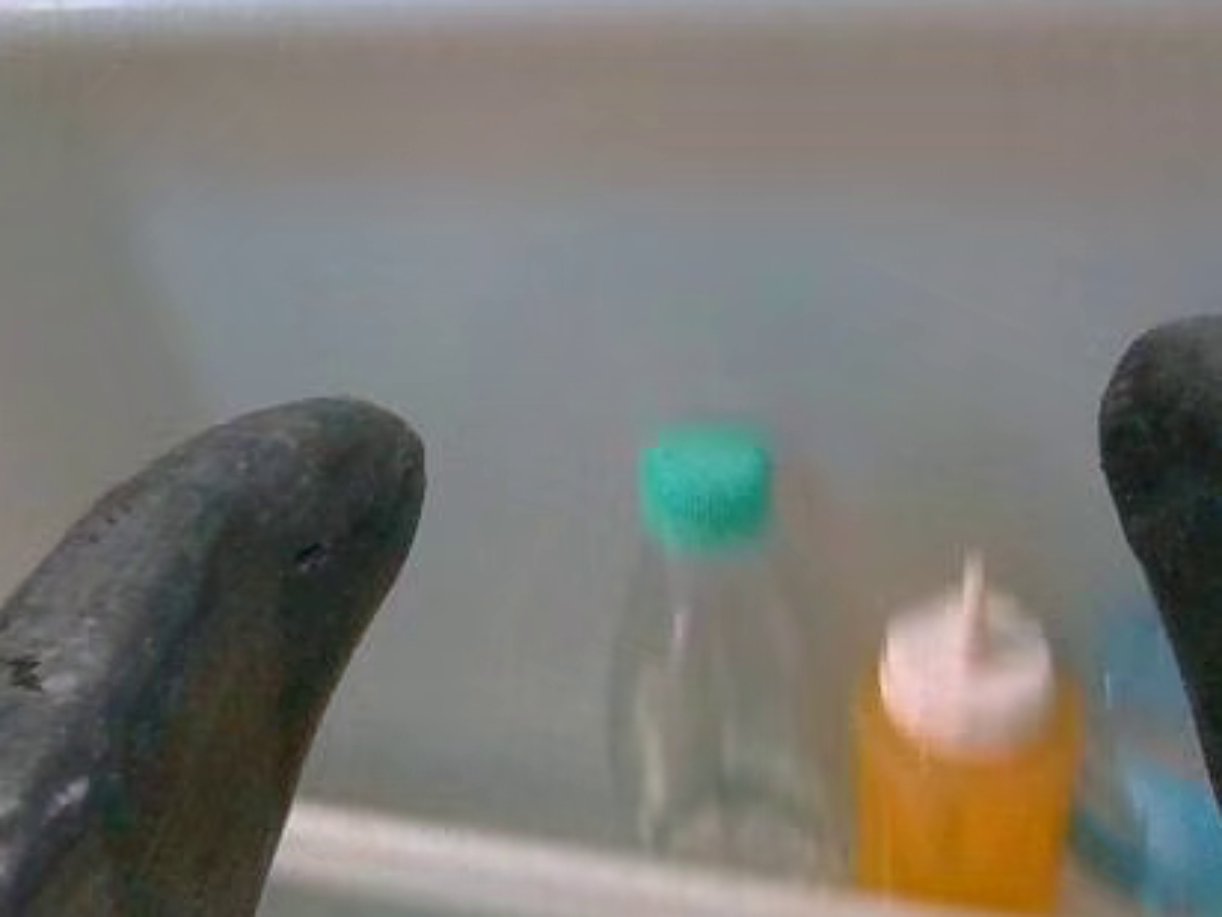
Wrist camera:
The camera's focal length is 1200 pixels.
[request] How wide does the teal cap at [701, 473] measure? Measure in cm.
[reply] 2.7
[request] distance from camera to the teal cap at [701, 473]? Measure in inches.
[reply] 9.5
